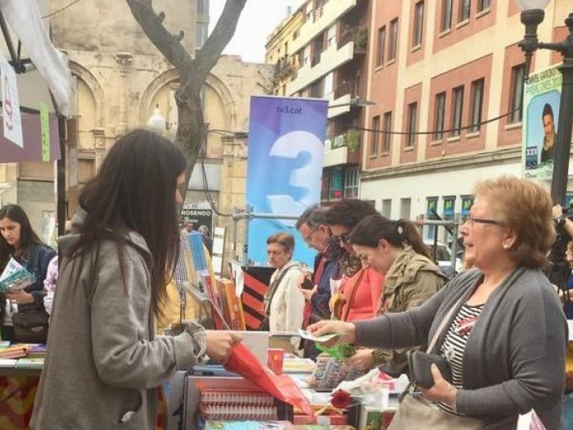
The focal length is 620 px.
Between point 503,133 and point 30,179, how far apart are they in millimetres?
16453

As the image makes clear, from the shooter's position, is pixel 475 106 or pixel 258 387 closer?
pixel 258 387

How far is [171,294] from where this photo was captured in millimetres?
2798

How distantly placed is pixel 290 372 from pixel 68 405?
6.17ft

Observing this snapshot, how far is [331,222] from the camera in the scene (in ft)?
16.2

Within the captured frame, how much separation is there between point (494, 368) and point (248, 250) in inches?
269

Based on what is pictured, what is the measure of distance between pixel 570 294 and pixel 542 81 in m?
2.09

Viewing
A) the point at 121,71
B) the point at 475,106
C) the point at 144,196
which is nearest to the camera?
the point at 144,196

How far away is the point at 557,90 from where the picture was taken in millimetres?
5826

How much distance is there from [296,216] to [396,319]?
566 centimetres

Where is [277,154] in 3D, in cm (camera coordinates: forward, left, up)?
(839, 14, 81)

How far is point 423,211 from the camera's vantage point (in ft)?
76.2

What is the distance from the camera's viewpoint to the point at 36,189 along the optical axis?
22755 millimetres

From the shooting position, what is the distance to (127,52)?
26253mm

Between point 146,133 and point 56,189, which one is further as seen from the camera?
point 56,189

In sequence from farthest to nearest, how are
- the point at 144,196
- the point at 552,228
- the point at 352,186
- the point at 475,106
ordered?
the point at 352,186 > the point at 475,106 > the point at 552,228 > the point at 144,196

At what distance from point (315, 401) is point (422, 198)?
21052 mm

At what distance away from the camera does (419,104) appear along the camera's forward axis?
2386cm

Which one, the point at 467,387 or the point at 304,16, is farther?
the point at 304,16

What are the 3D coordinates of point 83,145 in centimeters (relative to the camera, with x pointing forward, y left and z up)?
(2575, 866, 297)

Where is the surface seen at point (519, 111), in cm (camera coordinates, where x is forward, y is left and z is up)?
(1839, -655, 291)

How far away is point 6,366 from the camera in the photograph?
134 inches

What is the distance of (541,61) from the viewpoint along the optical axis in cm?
1738
